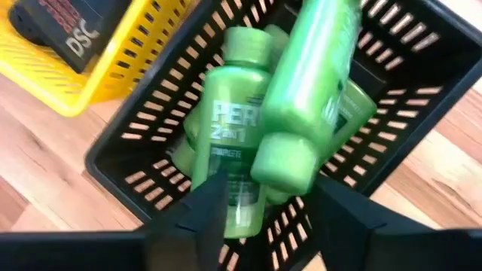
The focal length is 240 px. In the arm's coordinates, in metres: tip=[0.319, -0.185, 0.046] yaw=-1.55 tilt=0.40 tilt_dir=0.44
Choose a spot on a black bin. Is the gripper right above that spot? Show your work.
Black bin: pixel (417, 64)
Spot straight below the gripper: (269, 176)
Error right in the image ≈ 0.071 m
Error up in the image ≈ 0.054 m
Image right, in the arm's axes = (cos(yaw), sin(yaw)) = (cos(-1.55), sin(-1.55)) = (0.021, -1.000)
Image up, in the arm's axes = (-sin(yaw), cos(yaw)) = (1.000, 0.021)
Move = error right × image right + error up × image up = 0.071 × (0.021, -1.000) + 0.054 × (1.000, 0.021) = (0.055, -0.070) m
Goal = tip + move = (0.319, -0.185) + (0.055, -0.070) = (0.374, -0.255) m
Length of the move = √(0.055² + (-0.070)²) = 0.089 m
Lined up (within 0.02 m)? 0.089 ≥ 0.02, so no
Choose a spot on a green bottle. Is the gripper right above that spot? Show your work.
Green bottle: pixel (183, 155)
Spot straight below the gripper: (269, 176)
Error right in the image ≈ -0.052 m
Error up in the image ≈ 0.007 m
Image right, in the arm's axes = (cos(yaw), sin(yaw)) = (cos(-1.55), sin(-1.55)) = (0.021, -1.000)
Image up, in the arm's axes = (-sin(yaw), cos(yaw)) = (1.000, 0.021)
Move = error right × image right + error up × image up = -0.052 × (0.021, -1.000) + 0.007 × (1.000, 0.021) = (0.006, 0.052) m
Goal = tip + move = (0.319, -0.185) + (0.006, 0.052) = (0.325, -0.133) m
Length of the move = √(0.006² + 0.052²) = 0.052 m
Lined up (within 0.02 m)? 0.052 ≥ 0.02, so no
